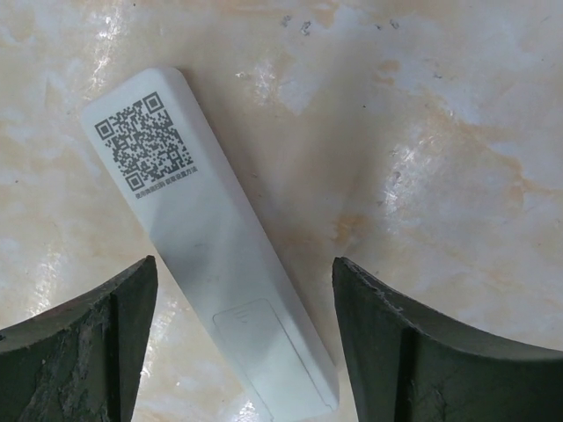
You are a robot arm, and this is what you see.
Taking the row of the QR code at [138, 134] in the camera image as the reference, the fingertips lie below it.
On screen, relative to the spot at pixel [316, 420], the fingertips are higher.
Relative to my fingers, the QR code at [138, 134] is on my left.
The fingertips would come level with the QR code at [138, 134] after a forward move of 0.020 m.
